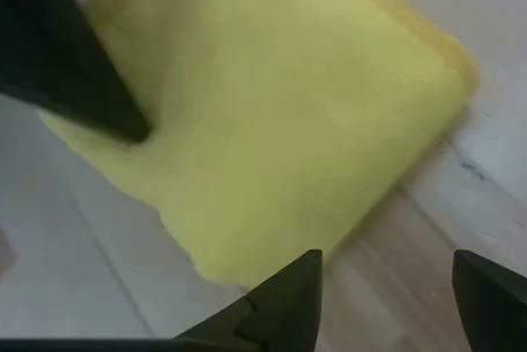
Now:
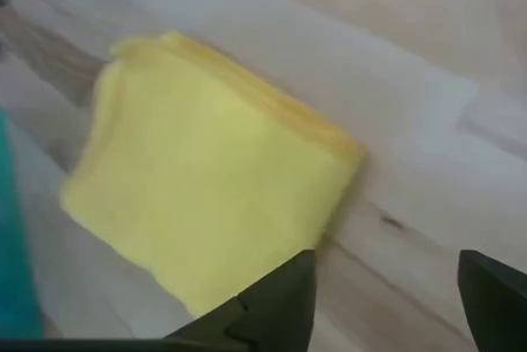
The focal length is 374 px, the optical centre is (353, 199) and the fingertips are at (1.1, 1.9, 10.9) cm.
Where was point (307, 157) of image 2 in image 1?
[414, 59]
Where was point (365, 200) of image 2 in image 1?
[452, 143]
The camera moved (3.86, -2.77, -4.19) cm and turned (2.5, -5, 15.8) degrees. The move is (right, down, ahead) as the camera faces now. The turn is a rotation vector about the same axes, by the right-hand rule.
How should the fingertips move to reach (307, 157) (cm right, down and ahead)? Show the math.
In image 1: (414, 59)
Lens distortion: small
With the camera's turn undone = (414, 59) rotated by (-2.5, 5, -15.8) degrees = (408, 60)
Shift in x = 408 - 307 = 101 px
Pixels from centre = 408 - 353 = 55 px
Depth = (focal length × move right - pixels from centre × move ahead) / shift = (374 × 3.86 - 55 × (-4.19)) / 101 = (1443.64 - (-230.45)) / 101 = 1674.09 / 101 = 16.6 cm
Right of the camera = (x - centre x) × depth / focal length = (307 - 353) × 16.6 / 374 = -2.0 cm
Down from the camera = (y - centre y) × depth / focal length = (157 - 199) × 16.6 / 374 = -1.9 cm
Offset = (right, down, depth) - fingertips = (-2.0, -1.9, 16.6) - (1.1, 1.9, 10.9) = (-3.1, -3.8, 5.7) cm
If I closed now, would that point be between the fingertips? no
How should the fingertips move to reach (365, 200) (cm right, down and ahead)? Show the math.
In image 1: (452, 143)
Lens distortion: small
With the camera's turn undone = (452, 143) rotated by (-2.5, 5, -15.8) degrees = (469, 128)
Shift in x = 469 - 365 = 104 px
Pixels from centre = 469 - 353 = 116 px
Depth = (focal length × move right - pixels from centre × move ahead) / shift = (374 × 3.86 - 116 × (-4.19)) / 104 = (1443.64 - (-486.04)) / 104 = 1929.68 / 104 = 18.6 cm
Right of the camera = (x - centre x) × depth / focal length = (365 - 353) × 18.6 / 374 = 0.6 cm
Down from the camera = (y - centre y) × depth / focal length = (200 - 199) × 18.6 / 374 = 0.0 cm
Offset = (right, down, depth) - fingertips = (0.6, 0.0, 18.6) - (1.1, 1.9, 10.9) = (-0.5, -1.9, 7.7) cm
If I closed now, would that point be between the fingertips? no
